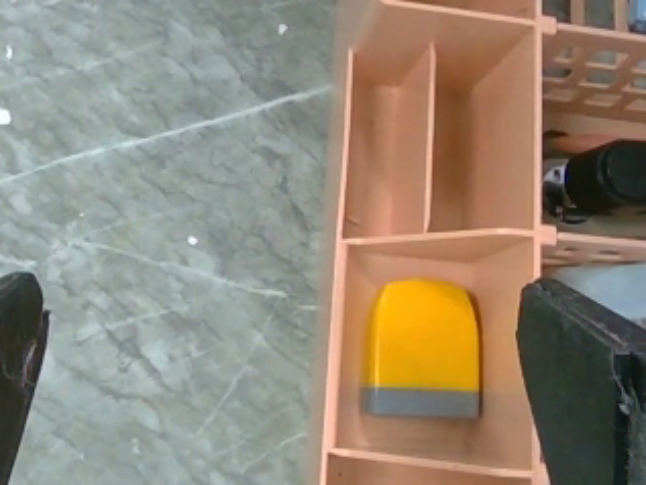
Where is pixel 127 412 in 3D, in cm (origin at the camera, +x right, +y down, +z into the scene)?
(-8.0, 6.9, 33.1)

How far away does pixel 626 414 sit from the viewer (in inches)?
4.10

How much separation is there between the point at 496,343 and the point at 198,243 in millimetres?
131

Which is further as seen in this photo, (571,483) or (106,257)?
(106,257)

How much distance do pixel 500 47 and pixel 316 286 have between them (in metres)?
0.13

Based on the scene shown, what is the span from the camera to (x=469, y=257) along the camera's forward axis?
318 millimetres

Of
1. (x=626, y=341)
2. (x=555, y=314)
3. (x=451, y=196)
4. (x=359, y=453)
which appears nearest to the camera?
(x=626, y=341)

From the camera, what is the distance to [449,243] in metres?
0.30

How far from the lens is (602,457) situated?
112mm

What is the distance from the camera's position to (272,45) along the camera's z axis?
368 millimetres

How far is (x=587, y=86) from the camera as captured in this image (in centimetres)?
34.8

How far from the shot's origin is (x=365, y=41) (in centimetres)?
31.8

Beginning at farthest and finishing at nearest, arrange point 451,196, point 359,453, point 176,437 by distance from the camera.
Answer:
point 451,196, point 176,437, point 359,453

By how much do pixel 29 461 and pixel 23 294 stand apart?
0.21m

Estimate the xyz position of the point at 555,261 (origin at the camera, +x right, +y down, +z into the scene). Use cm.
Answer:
(9.3, 0.8, 32.5)

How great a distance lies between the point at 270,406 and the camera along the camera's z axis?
13.43 inches

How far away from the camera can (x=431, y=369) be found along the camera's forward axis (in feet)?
1.00

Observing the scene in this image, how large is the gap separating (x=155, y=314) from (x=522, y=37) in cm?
18.6

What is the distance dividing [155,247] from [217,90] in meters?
0.08

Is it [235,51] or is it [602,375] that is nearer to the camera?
[602,375]

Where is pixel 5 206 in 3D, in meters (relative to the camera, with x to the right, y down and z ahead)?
(-0.134, -0.015, 0.335)

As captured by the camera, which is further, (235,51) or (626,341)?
(235,51)

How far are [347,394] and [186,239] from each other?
96 mm
